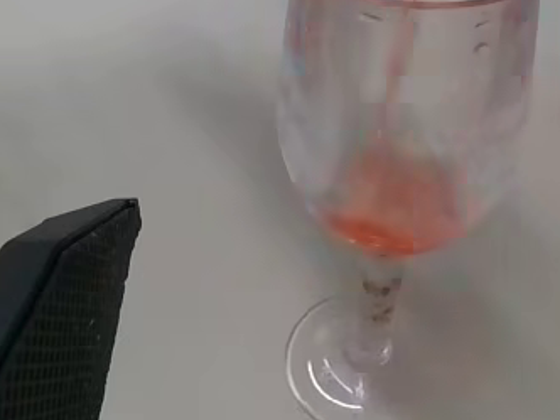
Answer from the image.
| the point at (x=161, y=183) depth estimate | 34.7 cm |
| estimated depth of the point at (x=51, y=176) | 35.2 cm |
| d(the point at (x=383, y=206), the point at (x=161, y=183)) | 18.2 cm |
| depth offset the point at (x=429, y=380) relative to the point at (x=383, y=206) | 7.6 cm |
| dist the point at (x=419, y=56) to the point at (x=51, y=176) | 24.8 cm |
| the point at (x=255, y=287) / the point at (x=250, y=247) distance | 2.4 cm |
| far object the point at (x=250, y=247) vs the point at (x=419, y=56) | the point at (x=250, y=247) |
